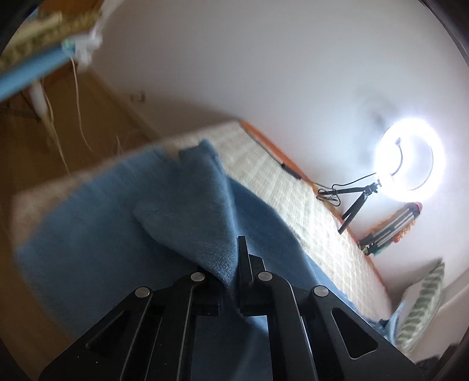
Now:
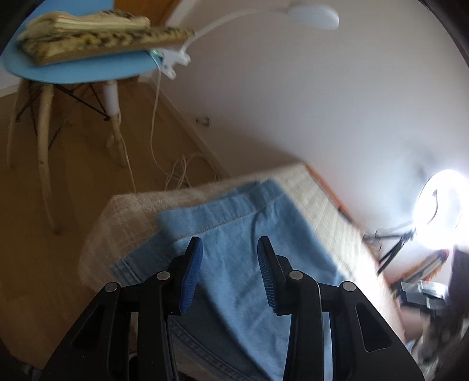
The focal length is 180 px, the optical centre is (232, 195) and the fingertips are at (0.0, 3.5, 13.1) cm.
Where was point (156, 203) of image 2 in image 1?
[45, 196]
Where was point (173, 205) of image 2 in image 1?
[59, 194]
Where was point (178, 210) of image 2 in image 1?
[64, 198]
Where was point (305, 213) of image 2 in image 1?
[228, 173]
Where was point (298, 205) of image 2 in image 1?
[220, 165]
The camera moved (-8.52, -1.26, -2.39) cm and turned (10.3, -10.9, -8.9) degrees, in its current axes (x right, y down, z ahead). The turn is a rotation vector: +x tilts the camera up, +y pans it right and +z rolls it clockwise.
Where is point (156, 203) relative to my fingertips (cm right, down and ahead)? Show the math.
Match in image 1: (45, 196)
Lens distortion: too large to triangulate
Depth ≈ 15.6 cm
Right of the camera ≈ -7.1 cm
Down from the camera ≈ 0.7 cm
Offset = (right, down, depth) - fingertips = (-7.1, 0.7, 15.6) - (0.0, 3.5, 13.1) = (-7.1, -2.8, 2.5) cm
Is that point where the fingertips would close? no
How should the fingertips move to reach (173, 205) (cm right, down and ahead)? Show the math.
Match in image 1: (59, 194)
Lens distortion: too large to triangulate
Depth ≈ 16.6 cm
Right of the camera ≈ -5.7 cm
Down from the camera ≈ 0.9 cm
Offset = (right, down, depth) - fingertips = (-5.7, 0.9, 16.6) - (0.0, 3.5, 13.1) = (-5.7, -2.6, 3.5) cm
Is that point where the fingertips would close? no
